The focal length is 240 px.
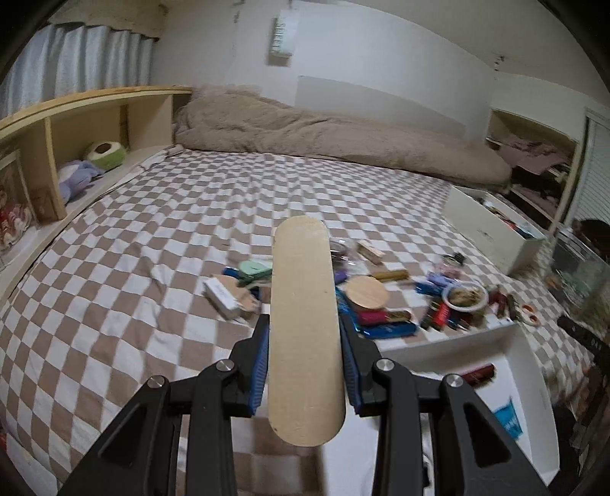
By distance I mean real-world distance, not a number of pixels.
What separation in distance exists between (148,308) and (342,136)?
104.3 cm

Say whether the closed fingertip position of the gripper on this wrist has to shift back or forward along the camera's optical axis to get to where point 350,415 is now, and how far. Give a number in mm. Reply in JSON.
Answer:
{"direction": "forward", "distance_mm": 56}

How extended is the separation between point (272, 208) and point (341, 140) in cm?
65.8

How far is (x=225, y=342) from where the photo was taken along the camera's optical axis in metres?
0.244

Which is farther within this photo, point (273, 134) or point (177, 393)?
point (273, 134)

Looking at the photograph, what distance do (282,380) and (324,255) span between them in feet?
0.233

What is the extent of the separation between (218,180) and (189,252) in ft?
1.161

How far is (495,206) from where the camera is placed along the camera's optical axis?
0.631 metres

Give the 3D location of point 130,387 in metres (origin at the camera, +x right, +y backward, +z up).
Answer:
(-0.172, -0.161, -0.126)

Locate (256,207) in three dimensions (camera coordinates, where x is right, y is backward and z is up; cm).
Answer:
(-10.8, -53.3, 12.6)

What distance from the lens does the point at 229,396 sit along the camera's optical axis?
0.215 feet

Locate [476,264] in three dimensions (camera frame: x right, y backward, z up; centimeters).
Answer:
(43.1, -46.2, -0.8)

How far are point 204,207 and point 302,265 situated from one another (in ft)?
1.461

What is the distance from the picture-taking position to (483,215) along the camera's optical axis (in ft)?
1.649

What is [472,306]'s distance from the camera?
0.295 m

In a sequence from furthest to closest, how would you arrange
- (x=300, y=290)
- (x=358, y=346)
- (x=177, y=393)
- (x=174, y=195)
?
1. (x=174, y=195)
2. (x=300, y=290)
3. (x=358, y=346)
4. (x=177, y=393)

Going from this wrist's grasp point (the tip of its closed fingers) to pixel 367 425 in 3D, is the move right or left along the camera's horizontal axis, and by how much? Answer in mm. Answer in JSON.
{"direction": "right", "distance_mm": 63}

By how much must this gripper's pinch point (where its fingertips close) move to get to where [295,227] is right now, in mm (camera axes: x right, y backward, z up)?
(-4, -16, 56)

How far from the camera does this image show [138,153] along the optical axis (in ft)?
2.426

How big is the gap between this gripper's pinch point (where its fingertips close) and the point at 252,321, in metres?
0.167

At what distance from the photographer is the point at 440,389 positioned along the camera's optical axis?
0.202 ft

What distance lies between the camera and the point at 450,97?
1024 millimetres

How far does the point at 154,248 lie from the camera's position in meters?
0.344

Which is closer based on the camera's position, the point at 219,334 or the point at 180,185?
the point at 219,334

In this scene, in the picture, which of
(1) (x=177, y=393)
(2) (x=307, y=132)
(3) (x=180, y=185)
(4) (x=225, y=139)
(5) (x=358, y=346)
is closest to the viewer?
(1) (x=177, y=393)

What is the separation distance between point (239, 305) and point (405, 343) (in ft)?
0.725
